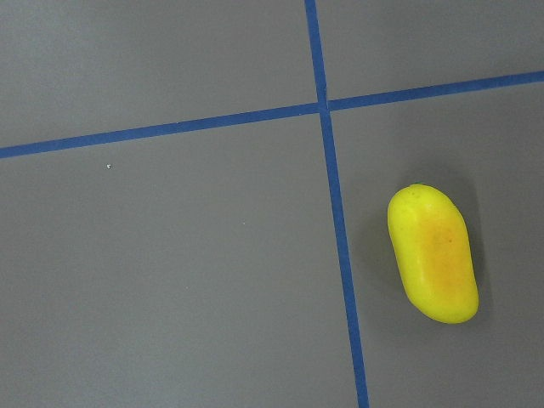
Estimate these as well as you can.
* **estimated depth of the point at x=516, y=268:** 36.9cm.
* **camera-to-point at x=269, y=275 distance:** 37.8cm.
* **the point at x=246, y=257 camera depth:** 37.9cm.
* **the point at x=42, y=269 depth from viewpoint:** 38.7cm.
